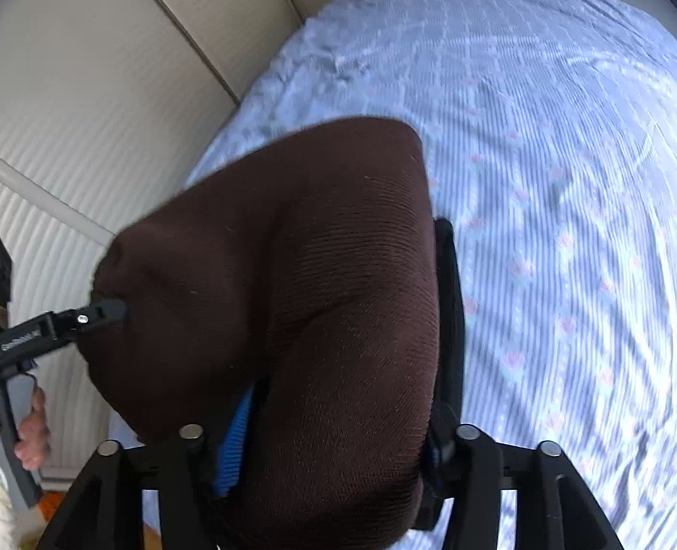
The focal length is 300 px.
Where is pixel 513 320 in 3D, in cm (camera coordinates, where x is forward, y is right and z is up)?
(23.7, 16.1, -3.9)

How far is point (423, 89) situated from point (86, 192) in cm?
98.8

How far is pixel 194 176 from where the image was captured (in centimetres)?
51.4

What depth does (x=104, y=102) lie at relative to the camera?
641 millimetres

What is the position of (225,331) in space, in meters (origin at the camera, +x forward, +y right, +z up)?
(0.140, -0.057, -0.028)

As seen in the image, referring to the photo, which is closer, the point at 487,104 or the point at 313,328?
the point at 313,328

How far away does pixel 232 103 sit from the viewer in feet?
4.018

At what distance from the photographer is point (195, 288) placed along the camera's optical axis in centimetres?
13.8

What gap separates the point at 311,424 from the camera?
3.52 inches

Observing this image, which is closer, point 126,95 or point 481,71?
point 481,71

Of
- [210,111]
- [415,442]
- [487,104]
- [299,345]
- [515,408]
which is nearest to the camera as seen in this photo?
[415,442]

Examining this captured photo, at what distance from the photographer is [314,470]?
8.2 centimetres

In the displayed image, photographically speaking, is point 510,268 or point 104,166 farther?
point 104,166

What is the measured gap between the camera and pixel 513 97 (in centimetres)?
32.7

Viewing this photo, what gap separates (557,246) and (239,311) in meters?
0.295

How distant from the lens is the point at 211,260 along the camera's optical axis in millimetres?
143

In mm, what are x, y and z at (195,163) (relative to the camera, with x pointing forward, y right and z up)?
(1130, -616, 499)

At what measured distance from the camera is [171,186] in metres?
1.036

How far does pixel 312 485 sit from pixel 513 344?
0.224m

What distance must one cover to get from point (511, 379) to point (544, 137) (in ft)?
1.000

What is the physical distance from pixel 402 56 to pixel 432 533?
0.696 m

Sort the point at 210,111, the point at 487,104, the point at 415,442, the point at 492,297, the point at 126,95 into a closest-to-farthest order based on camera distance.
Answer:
the point at 415,442, the point at 492,297, the point at 487,104, the point at 126,95, the point at 210,111

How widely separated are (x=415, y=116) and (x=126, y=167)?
38.62 inches
